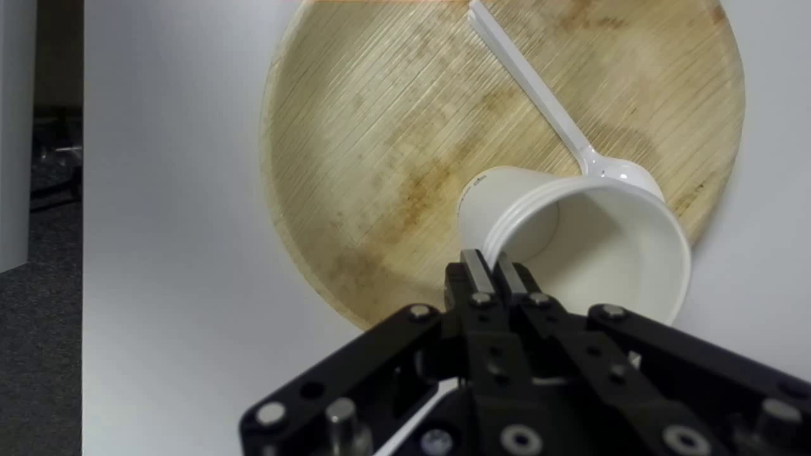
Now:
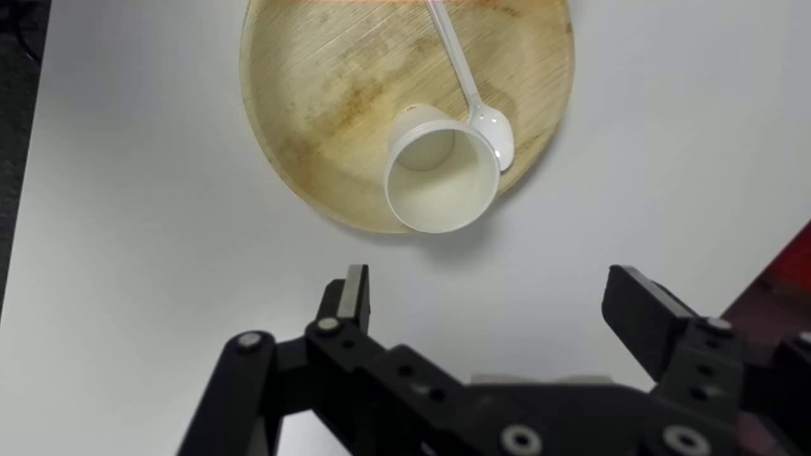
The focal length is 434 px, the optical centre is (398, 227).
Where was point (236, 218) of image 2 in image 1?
[302, 363]
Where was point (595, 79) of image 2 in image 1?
[769, 83]
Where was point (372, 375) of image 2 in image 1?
on the gripper
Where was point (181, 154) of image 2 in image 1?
[230, 296]
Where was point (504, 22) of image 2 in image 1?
[605, 39]
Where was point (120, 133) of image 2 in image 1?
[164, 284]
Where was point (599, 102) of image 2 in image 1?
[786, 114]
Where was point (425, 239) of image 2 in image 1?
hidden
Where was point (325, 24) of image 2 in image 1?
[361, 107]
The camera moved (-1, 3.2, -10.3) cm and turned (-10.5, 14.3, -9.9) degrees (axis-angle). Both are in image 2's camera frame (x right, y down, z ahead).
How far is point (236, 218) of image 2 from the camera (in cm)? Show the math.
Match in image 1: (302, 363)
Lens distortion: small
Without the rotation = (302, 363) rotated by (10.5, -14.3, 9.9) degrees = (168, 259)
Shift in x = 168 - 236 = -68 px
Pixels from centre = 168 - 398 = -230 px
Depth = (focal length · move right - pixels from centre · move ahead) / shift = (434 · (-1) - (-230) · (-10.3)) / (-68) = (-434 - 2369) / (-68) = -2803 / (-68) = 41.2 cm
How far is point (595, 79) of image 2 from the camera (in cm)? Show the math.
Match in image 1: (769, 83)
Lens distortion: small
Without the rotation = (769, 83) rotated by (10.5, -14.3, 9.9) degrees = (650, 74)
Shift in x = 650 - 595 = 55 px
Pixels from centre = 650 - 398 = 252 px
Depth = (focal length · move right - pixels from centre · move ahead) / shift = (434 · (-1) - 252 · (-10.3)) / 55 = (-434 - (-2595.6)) / 55 = 2161.6 / 55 = 39.3 cm
